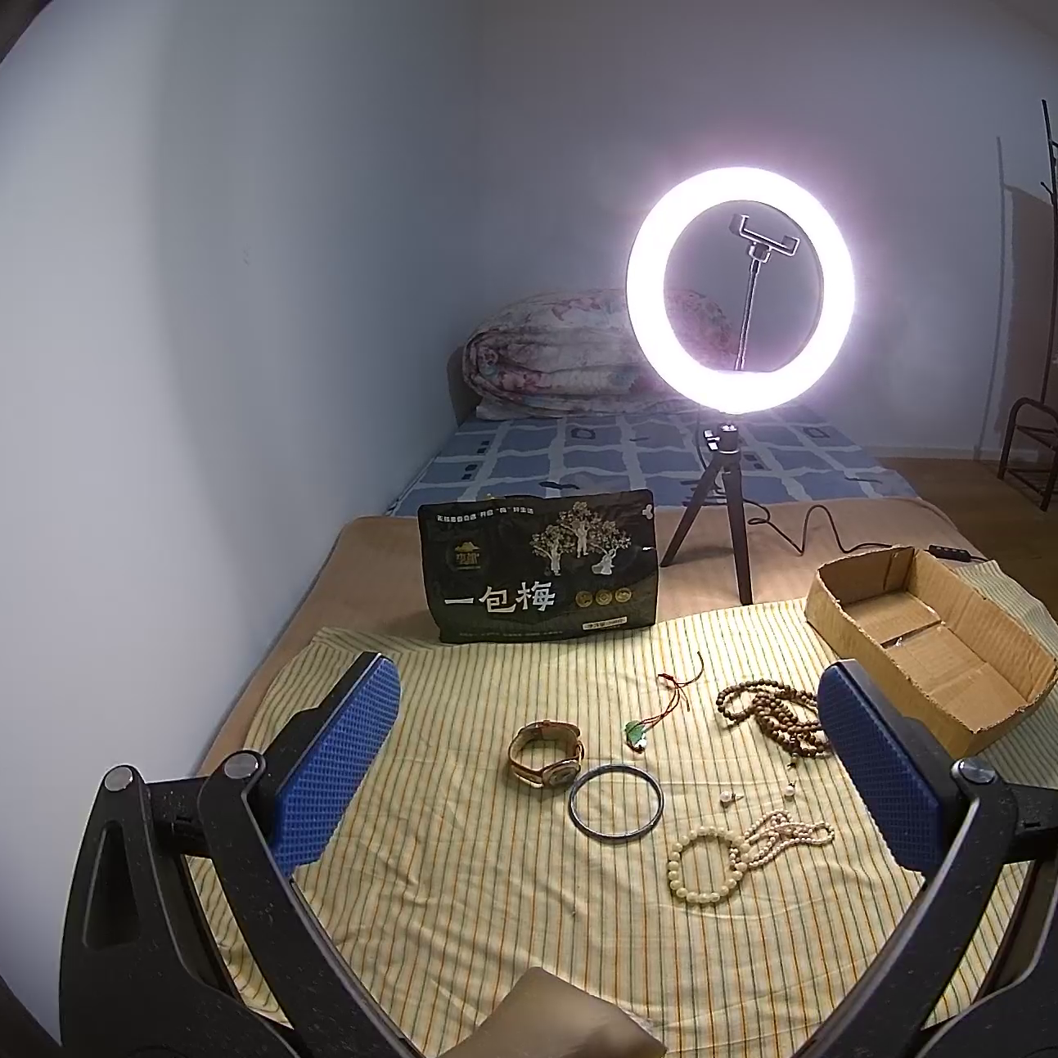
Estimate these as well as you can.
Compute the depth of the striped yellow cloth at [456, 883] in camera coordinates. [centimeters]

Looks like 27.1 cm.

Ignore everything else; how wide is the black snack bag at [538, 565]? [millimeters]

It measures about 151 mm.

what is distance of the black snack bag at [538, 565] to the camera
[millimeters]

The depth is 496 mm.

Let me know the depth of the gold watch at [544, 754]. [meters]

Its depth is about 0.381 m.

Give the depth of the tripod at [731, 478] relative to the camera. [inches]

21.7 in.

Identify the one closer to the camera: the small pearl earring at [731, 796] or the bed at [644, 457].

The small pearl earring, I think.

